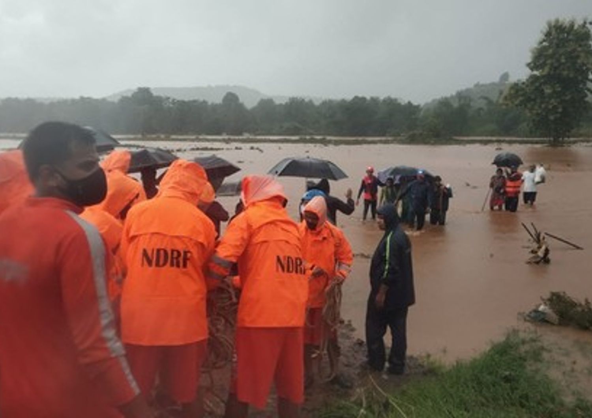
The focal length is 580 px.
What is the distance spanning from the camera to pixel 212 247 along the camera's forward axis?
3.32 meters

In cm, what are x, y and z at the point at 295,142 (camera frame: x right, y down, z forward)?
(-2, -709, 6216)

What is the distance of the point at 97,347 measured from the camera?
193 centimetres

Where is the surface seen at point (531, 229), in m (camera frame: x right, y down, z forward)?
(5.49, 0.48, 13.63)

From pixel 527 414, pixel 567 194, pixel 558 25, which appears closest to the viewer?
pixel 527 414

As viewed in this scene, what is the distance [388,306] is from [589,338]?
2.53 meters

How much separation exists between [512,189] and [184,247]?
14.1 meters

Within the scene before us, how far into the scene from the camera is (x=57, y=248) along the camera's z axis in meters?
1.87

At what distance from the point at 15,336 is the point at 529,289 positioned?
7.73m

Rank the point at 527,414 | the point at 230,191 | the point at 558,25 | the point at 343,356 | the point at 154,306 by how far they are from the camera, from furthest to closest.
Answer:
the point at 558,25 > the point at 230,191 > the point at 343,356 > the point at 527,414 > the point at 154,306

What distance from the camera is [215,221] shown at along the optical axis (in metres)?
4.94

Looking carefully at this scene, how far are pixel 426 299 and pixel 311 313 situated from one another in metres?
3.74

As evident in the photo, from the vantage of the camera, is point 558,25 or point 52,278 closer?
point 52,278

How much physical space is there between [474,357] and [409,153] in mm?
39455

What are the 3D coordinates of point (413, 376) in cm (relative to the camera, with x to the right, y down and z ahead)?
(102, 145, 505)

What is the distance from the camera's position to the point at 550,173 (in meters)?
27.2

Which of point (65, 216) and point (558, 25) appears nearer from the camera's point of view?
point (65, 216)

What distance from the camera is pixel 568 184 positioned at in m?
22.9

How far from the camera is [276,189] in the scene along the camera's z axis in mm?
3668

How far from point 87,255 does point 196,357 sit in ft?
4.80

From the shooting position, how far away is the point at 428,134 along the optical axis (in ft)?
204

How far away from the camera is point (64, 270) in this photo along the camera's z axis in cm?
187

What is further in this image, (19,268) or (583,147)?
(583,147)
